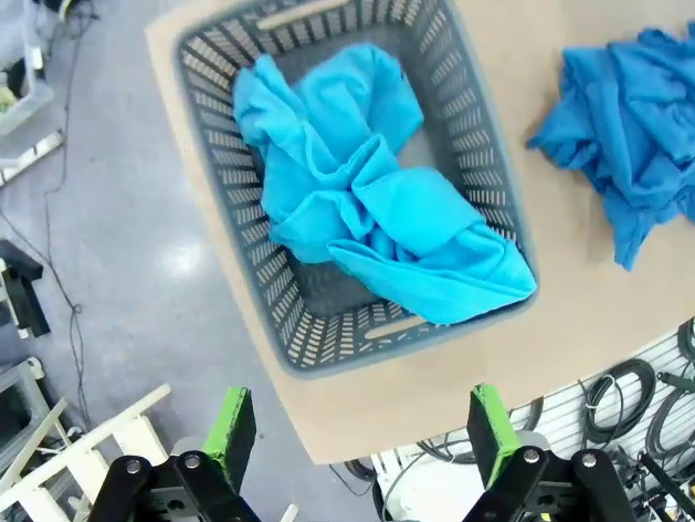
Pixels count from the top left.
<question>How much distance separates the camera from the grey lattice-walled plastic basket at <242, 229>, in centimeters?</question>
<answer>Estimated at 31.0 cm.</answer>
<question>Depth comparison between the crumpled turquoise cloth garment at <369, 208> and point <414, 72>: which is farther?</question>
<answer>I'd go with point <414, 72>.</answer>
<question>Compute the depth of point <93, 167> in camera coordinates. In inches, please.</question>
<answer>The depth is 49.7 in.</answer>
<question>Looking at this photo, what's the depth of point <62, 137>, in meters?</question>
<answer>Roughly 1.239 m.</answer>
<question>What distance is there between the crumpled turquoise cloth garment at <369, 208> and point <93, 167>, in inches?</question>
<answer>Best guess: 54.6 in.</answer>
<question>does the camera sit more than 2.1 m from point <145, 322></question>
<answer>no</answer>
